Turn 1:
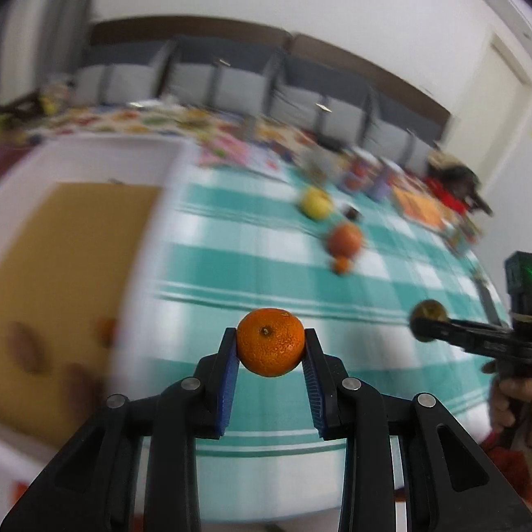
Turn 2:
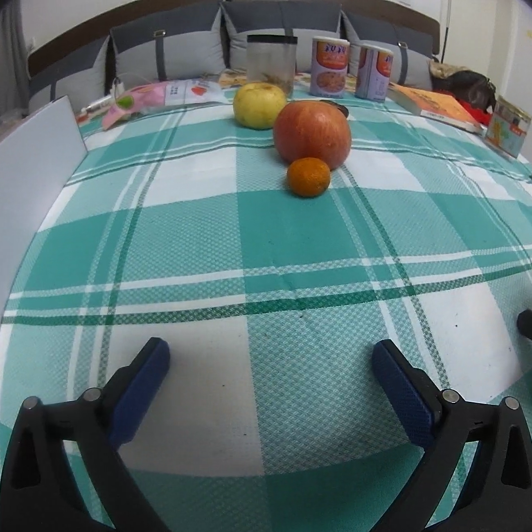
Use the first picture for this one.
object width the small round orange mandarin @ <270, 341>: 3.0 cm.
